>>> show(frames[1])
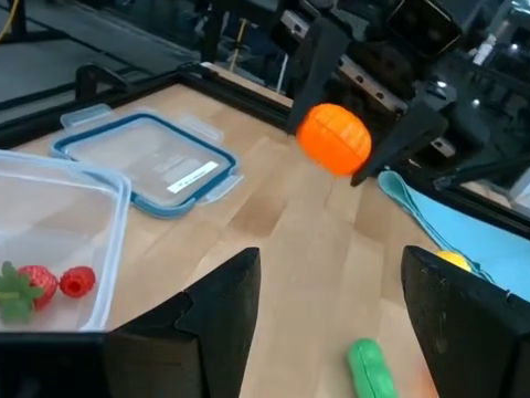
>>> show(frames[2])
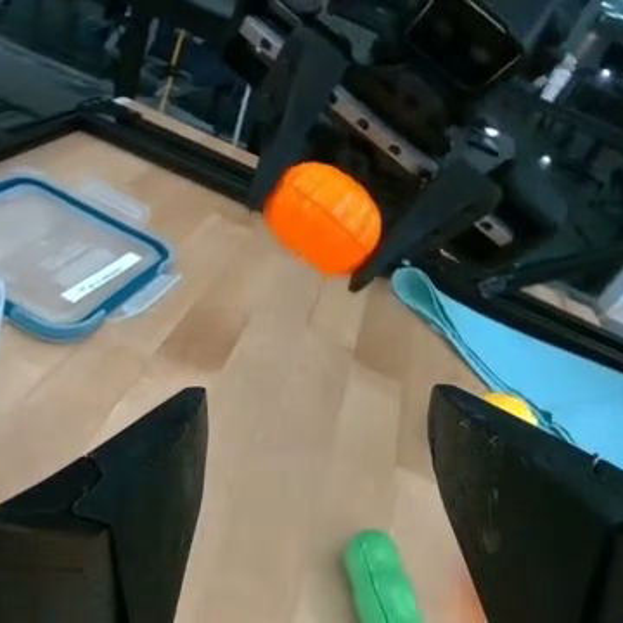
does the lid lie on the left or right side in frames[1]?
left
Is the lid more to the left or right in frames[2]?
left
